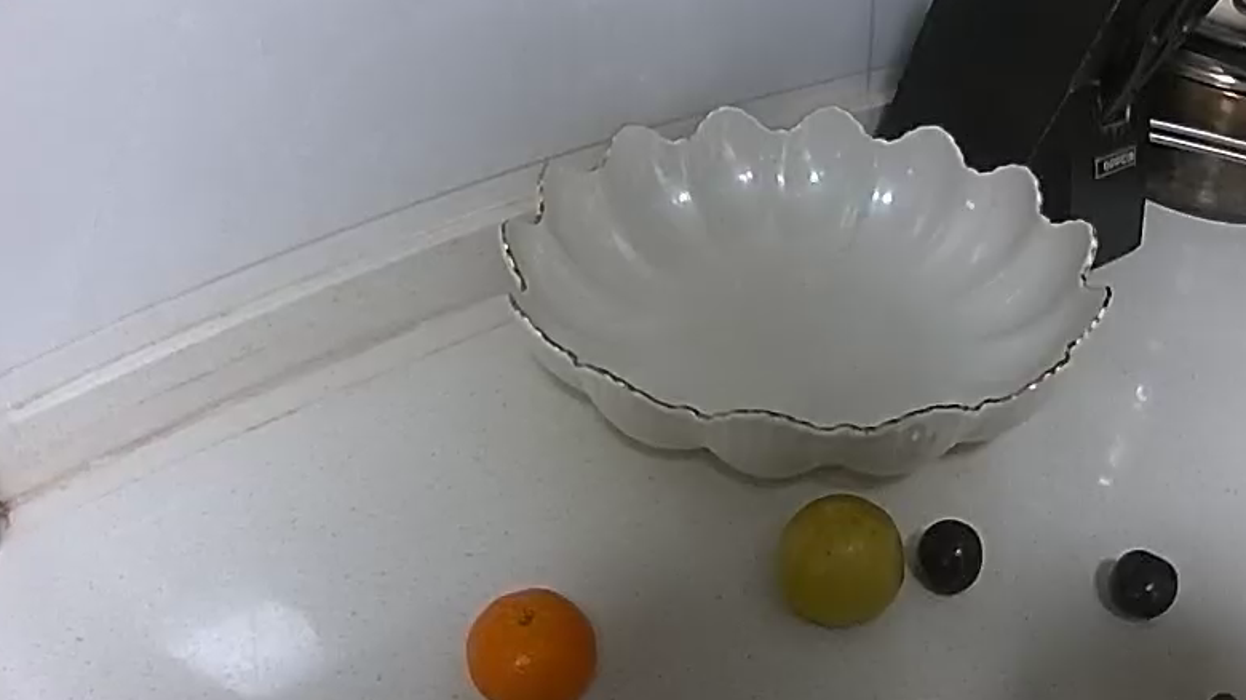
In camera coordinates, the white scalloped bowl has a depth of twenty inches.
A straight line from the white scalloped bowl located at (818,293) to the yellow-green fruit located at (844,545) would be eight inches long.
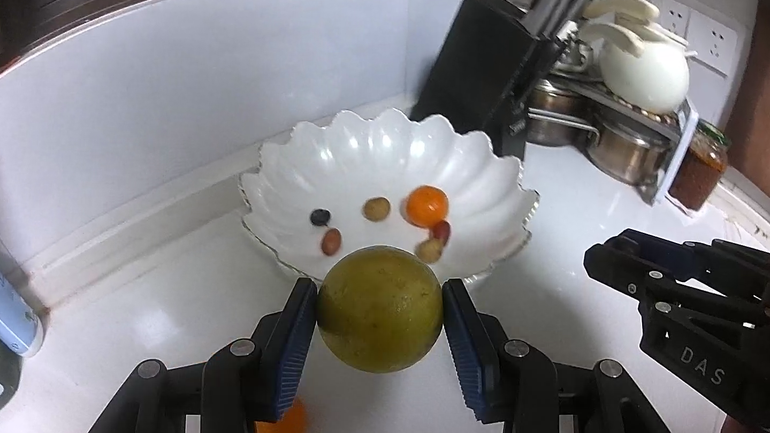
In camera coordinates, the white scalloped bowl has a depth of fifteen inches.
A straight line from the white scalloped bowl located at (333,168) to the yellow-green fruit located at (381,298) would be twelve inches long.
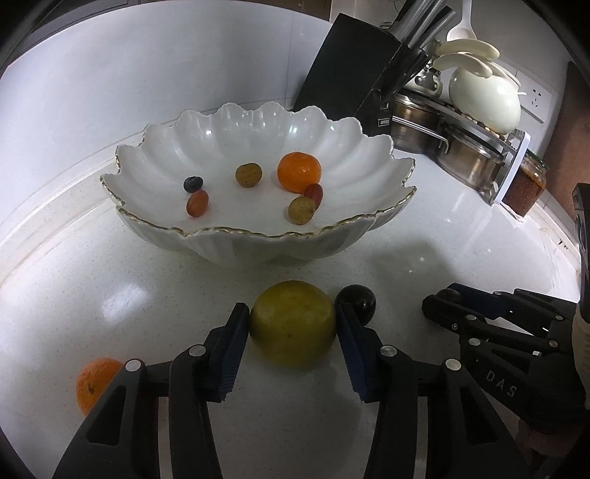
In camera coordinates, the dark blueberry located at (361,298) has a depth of five inches.
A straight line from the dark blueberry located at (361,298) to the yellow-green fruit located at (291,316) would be two inches long.
